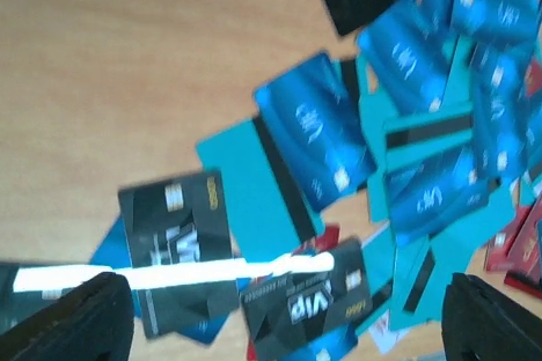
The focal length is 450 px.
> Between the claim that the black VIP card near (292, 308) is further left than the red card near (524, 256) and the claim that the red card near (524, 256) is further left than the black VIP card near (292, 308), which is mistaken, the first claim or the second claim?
the second claim
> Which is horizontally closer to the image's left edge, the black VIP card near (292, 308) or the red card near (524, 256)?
the black VIP card
